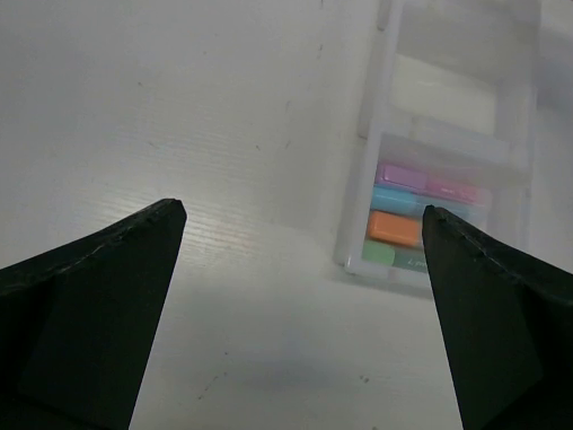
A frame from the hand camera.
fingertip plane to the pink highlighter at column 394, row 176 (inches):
6
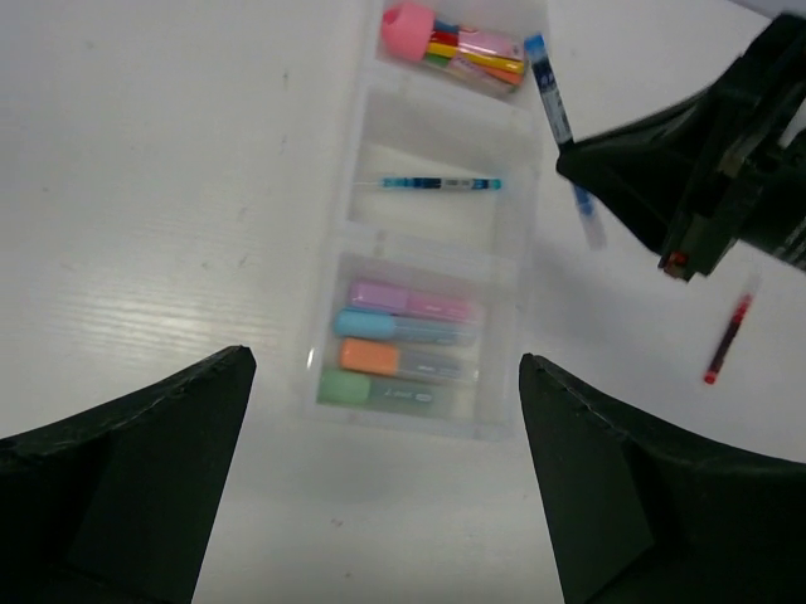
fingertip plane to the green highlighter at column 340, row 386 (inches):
4
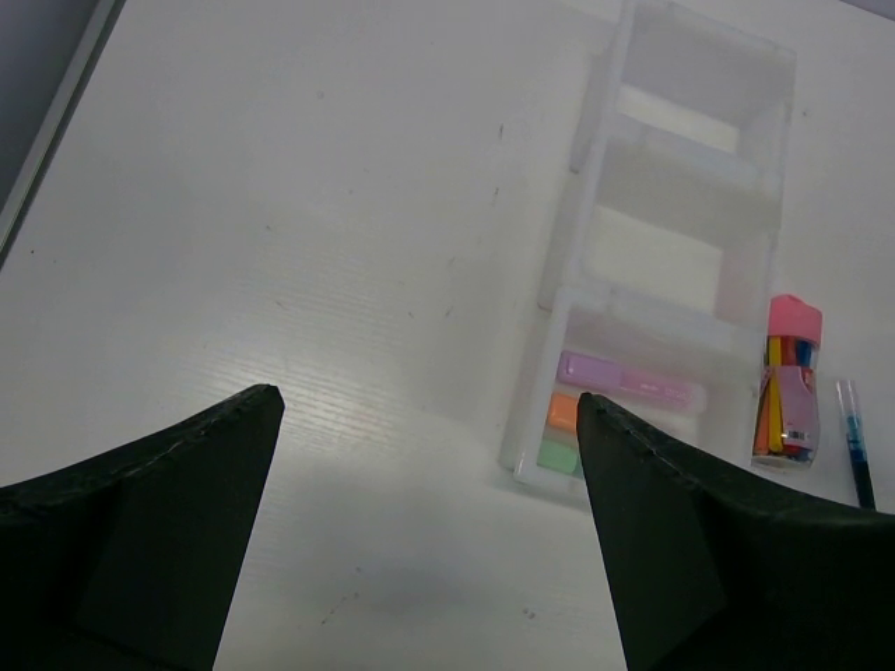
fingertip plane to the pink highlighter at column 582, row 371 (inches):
6
